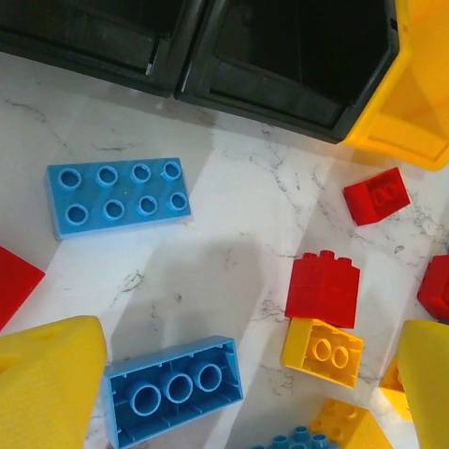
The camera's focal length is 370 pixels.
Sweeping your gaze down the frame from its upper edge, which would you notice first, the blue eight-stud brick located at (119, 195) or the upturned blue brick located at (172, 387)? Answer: the blue eight-stud brick
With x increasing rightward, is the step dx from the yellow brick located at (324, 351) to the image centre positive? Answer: no
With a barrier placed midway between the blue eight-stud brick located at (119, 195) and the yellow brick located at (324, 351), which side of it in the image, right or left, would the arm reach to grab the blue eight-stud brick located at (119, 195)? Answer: left
